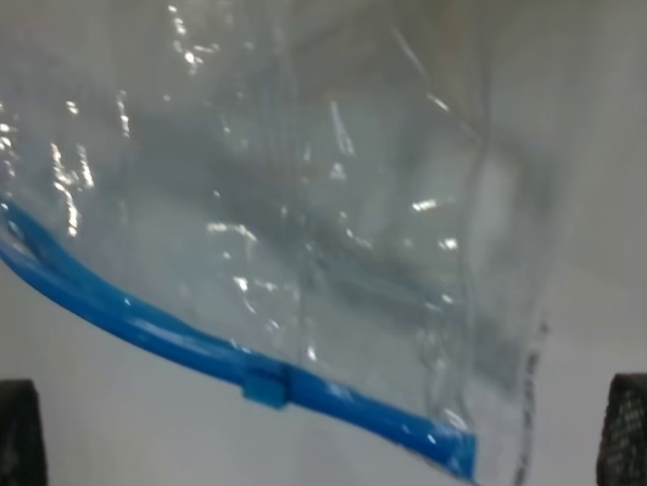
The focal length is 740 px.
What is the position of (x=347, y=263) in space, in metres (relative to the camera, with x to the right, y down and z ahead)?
(0.006, 0.005, 0.193)

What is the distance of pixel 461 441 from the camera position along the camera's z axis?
0.173 meters

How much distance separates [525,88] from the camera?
0.522 feet

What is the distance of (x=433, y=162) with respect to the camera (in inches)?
6.87

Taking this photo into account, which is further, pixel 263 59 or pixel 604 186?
pixel 263 59

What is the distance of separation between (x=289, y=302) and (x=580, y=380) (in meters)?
0.082

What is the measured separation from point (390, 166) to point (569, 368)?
0.062m

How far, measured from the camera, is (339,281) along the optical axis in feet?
0.639

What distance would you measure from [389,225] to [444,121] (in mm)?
29

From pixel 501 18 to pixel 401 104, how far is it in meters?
0.030

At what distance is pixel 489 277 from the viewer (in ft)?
0.548

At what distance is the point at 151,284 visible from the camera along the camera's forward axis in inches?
9.71

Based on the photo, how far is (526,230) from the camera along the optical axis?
16.1 cm

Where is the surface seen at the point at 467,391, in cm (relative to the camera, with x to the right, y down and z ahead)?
(3.3, 3.4, 17.2)

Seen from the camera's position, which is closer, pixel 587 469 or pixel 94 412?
pixel 587 469

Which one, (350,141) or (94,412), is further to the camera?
(94,412)

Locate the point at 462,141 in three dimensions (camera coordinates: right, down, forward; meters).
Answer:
(0.031, -0.023, 0.169)

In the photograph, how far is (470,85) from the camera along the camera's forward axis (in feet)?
0.549

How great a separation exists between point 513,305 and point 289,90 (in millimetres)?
84

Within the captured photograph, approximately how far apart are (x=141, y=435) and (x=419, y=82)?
0.158 meters

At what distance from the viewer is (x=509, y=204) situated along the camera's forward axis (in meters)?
0.163
